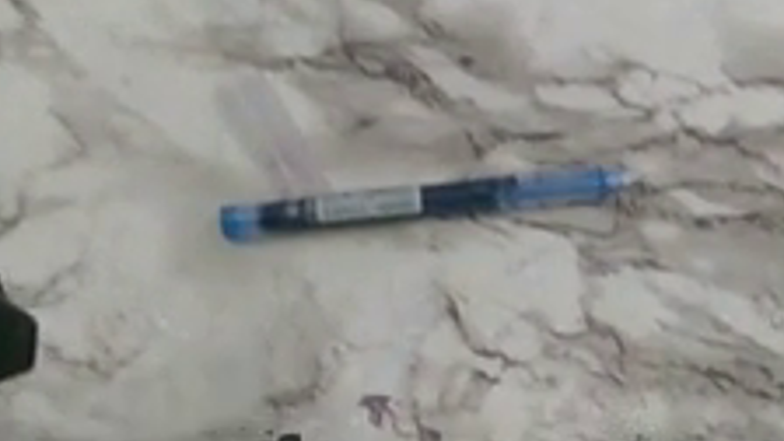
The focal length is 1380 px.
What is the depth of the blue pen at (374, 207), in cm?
39.8
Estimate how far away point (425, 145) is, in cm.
40.7
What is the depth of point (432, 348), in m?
0.39
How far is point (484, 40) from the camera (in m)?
0.42
